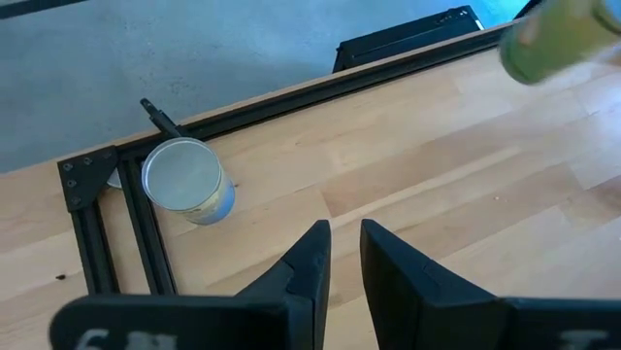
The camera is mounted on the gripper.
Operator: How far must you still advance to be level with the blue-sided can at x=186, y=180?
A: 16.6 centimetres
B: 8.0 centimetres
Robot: A
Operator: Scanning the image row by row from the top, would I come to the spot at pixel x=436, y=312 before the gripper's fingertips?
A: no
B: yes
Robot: A
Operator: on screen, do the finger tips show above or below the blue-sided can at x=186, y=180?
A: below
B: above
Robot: A
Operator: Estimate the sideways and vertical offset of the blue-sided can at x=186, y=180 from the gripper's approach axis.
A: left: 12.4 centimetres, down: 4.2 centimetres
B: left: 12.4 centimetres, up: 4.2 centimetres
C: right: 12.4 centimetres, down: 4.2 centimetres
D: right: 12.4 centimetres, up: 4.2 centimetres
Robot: A
